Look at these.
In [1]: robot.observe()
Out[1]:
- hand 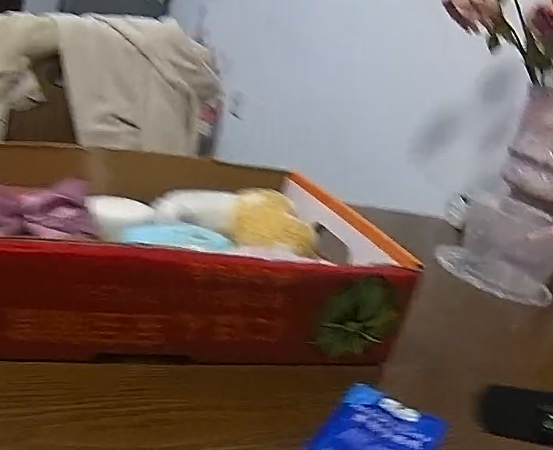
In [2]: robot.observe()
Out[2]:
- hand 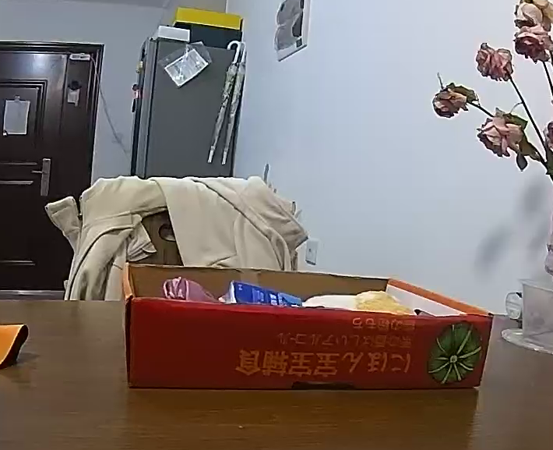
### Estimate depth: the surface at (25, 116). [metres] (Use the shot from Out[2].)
It's about 4.530 metres away.

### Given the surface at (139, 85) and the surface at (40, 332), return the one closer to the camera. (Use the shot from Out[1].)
The surface at (40, 332) is nearer.

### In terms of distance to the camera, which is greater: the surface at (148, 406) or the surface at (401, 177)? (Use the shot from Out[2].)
The surface at (401, 177) is further.

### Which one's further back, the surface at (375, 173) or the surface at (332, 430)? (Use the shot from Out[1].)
The more distant is the surface at (375, 173).

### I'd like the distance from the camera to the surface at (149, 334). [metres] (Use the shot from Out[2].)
Close to 0.429 metres.

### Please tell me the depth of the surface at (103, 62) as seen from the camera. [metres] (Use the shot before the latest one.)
That's 1.090 metres.

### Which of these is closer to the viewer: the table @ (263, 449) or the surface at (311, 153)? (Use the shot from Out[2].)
The table @ (263, 449), it seems.

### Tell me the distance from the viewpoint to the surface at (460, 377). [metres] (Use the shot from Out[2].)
It's roughly 0.508 metres from the lens.

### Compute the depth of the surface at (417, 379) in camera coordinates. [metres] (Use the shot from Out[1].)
About 0.368 metres.

